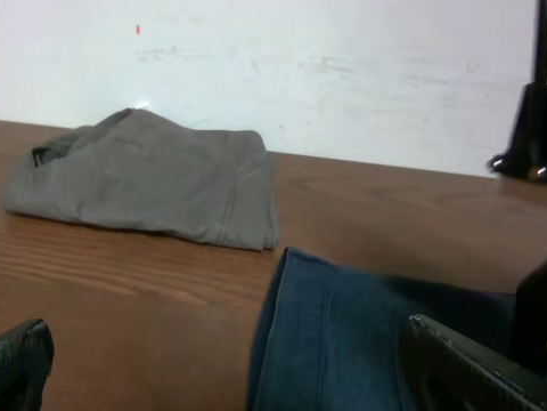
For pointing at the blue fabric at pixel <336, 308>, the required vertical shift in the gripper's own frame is down.
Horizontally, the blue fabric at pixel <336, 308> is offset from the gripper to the right.
